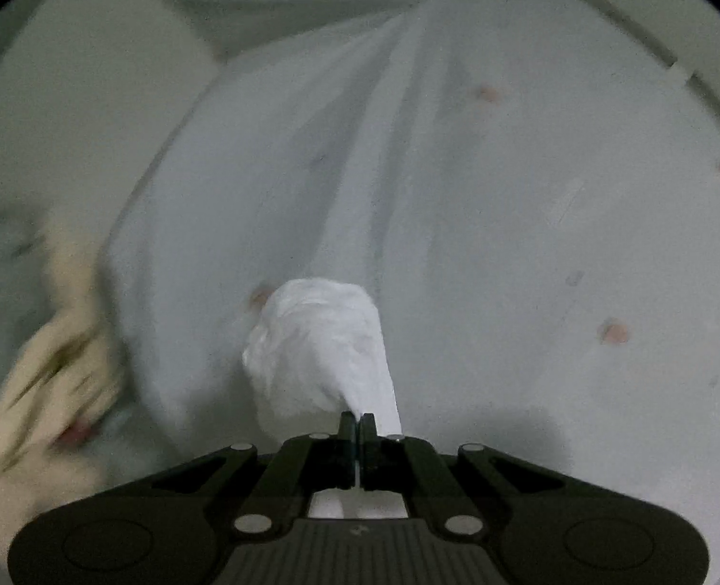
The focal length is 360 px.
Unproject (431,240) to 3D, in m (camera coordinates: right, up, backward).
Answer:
(0.096, 0.070, -0.467)

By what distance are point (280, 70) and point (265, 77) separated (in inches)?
1.10

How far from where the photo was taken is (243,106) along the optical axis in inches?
20.28

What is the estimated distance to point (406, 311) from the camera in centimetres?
46.4

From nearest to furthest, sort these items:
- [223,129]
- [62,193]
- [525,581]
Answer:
[525,581] < [62,193] < [223,129]

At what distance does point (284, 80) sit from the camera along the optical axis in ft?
1.672

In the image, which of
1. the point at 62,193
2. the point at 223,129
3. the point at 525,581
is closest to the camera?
the point at 525,581

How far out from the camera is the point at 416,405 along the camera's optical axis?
1.478ft

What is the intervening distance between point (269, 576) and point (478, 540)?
36 millimetres

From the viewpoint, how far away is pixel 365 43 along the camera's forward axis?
19.21 inches

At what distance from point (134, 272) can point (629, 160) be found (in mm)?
853

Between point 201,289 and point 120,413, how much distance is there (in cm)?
24.2

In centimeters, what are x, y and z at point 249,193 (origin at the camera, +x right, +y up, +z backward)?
(-16.6, 15.3, -51.0)

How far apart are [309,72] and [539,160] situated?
15.24 inches

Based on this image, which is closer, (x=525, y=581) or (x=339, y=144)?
(x=525, y=581)

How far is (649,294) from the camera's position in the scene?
0.402 metres

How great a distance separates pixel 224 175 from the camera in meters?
0.516

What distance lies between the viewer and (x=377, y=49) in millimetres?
486

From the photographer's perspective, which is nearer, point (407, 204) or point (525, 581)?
point (525, 581)

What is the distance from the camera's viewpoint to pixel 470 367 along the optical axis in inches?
17.53

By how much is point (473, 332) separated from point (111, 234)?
63.2cm

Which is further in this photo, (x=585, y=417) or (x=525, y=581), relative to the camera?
(x=585, y=417)

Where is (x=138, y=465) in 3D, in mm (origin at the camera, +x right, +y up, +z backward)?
(-318, -239, -388)
